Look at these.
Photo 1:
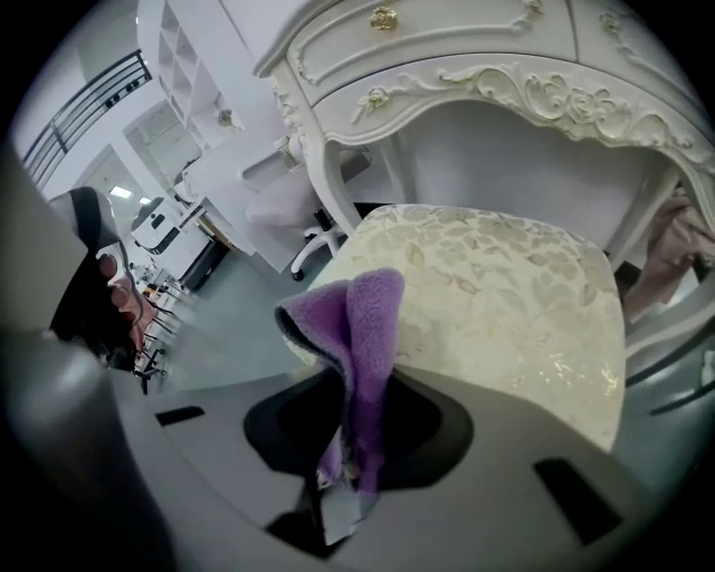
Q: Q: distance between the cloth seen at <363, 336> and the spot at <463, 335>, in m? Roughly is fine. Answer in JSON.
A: {"estimate_m": 0.07}
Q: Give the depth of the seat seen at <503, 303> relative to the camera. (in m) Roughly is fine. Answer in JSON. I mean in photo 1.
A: {"estimate_m": 0.11}
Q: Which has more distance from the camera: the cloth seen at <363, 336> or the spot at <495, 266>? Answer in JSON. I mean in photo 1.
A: {"estimate": "spot at <495, 266>"}
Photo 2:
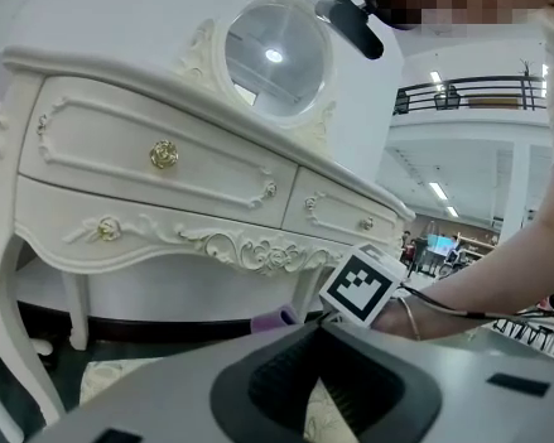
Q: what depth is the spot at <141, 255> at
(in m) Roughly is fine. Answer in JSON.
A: {"estimate_m": 0.23}
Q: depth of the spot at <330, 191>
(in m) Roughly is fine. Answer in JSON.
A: {"estimate_m": 0.36}
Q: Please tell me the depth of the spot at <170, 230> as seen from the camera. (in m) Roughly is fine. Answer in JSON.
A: {"estimate_m": 0.24}
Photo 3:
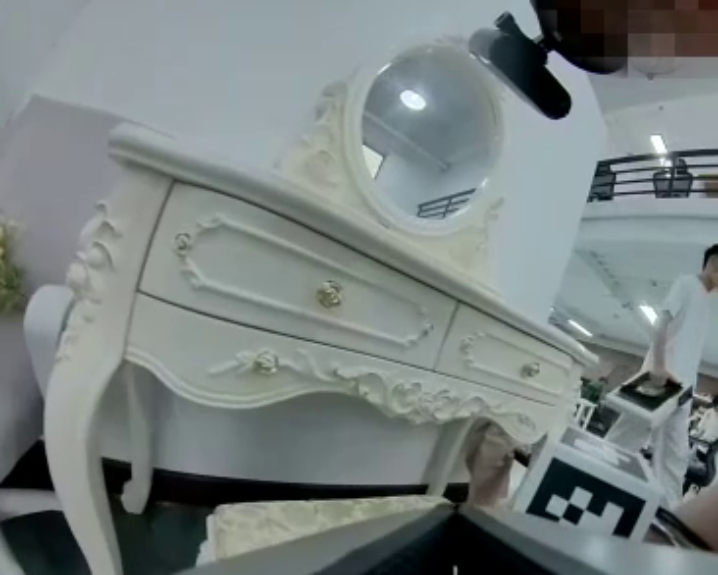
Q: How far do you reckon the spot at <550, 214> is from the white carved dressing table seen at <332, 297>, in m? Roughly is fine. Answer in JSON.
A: {"estimate_m": 1.07}
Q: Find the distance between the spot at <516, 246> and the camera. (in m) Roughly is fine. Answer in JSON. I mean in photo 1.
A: {"estimate_m": 0.13}
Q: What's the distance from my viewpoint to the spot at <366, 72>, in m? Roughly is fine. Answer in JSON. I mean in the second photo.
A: {"estimate_m": 0.82}
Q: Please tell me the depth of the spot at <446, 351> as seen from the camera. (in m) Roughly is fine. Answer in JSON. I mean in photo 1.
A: {"estimate_m": 0.11}
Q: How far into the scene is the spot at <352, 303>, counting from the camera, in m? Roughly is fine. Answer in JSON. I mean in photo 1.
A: {"estimate_m": 0.09}
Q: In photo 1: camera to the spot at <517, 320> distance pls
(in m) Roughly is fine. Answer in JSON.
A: {"estimate_m": 0.10}
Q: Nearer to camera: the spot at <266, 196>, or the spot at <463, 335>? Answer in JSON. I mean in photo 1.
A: {"estimate": "spot at <463, 335>"}
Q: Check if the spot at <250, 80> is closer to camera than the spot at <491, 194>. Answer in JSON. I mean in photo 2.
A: {"estimate": true}
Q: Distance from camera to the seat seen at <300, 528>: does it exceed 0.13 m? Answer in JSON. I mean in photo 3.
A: {"estimate": true}
